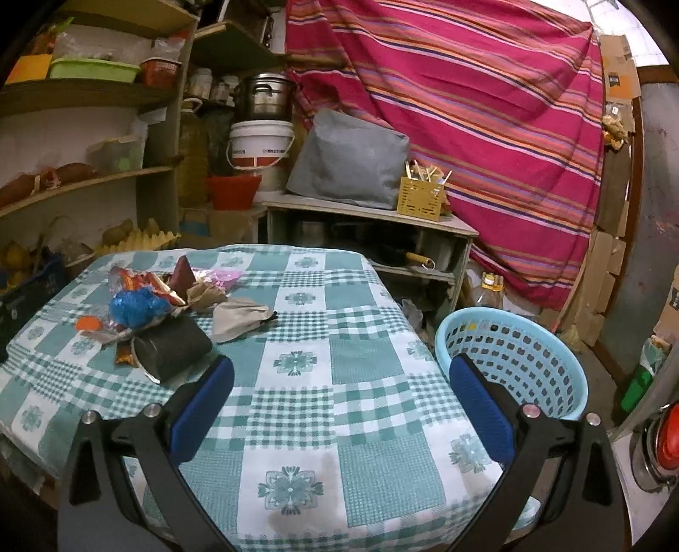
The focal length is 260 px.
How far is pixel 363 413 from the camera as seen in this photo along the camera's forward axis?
22.4 centimetres

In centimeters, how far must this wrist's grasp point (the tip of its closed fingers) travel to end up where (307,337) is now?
20.8

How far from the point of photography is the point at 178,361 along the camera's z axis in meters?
0.220

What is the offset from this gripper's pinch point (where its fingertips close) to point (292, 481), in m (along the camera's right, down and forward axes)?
(-0.037, 0.118, 0.023)

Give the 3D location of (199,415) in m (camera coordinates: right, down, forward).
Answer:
(-0.048, 0.047, 0.071)

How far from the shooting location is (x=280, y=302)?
1.321ft

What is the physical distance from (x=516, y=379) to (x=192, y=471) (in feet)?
1.617

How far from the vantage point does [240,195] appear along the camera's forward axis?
0.883 m

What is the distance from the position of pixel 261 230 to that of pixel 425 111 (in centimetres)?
88.0

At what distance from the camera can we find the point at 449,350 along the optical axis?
382 millimetres

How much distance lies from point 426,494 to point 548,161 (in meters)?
1.457

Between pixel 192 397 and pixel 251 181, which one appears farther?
pixel 251 181

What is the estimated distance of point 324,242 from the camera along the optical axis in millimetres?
1052

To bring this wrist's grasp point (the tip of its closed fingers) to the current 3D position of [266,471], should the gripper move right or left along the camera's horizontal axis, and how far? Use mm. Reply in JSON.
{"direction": "left", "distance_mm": 59}

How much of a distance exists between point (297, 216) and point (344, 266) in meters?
0.558

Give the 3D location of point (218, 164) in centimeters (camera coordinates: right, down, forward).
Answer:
(-58.6, -54.9, 107.3)

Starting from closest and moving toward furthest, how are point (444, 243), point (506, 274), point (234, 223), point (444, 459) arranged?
point (444, 459), point (234, 223), point (444, 243), point (506, 274)

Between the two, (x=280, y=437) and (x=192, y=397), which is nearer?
(x=192, y=397)

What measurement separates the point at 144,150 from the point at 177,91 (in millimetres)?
267

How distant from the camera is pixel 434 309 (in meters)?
1.091

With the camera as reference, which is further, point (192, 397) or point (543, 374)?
point (543, 374)

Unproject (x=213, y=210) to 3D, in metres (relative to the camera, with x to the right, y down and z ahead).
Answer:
(-0.457, -0.247, 0.842)

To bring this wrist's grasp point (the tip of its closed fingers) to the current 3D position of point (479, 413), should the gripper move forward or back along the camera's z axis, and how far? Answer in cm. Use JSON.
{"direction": "back", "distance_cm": 5.4}

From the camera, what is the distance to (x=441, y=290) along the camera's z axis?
1.012 meters

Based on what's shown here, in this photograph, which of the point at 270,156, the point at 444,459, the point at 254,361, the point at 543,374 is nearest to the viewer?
the point at 444,459

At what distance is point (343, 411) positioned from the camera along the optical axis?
225mm
